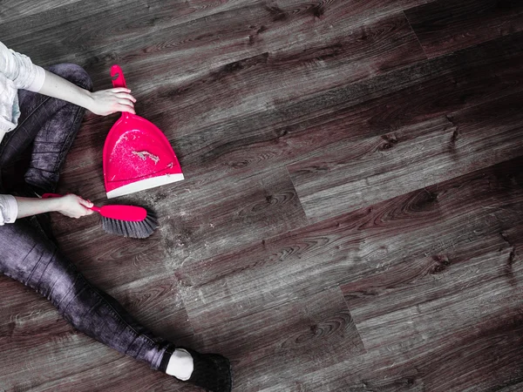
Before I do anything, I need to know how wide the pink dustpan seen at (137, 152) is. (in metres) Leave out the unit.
0.177

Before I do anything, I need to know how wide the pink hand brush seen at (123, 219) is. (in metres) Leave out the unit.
0.076

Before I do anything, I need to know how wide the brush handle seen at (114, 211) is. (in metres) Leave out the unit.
0.036

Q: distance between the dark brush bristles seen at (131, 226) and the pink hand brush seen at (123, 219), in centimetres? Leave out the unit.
2.9

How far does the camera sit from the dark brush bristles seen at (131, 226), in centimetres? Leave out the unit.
201.5

